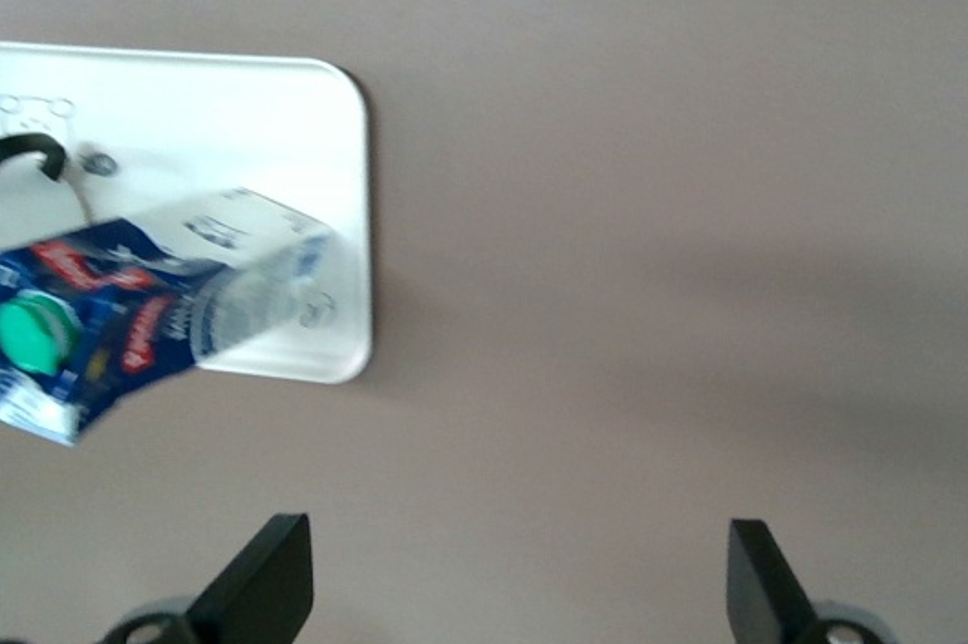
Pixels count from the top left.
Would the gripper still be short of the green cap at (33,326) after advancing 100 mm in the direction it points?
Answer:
Yes
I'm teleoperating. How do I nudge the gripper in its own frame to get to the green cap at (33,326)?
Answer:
Left: 21.5 cm, up: 2.4 cm, forward: 13.6 cm
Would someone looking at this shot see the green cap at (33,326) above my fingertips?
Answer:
Yes
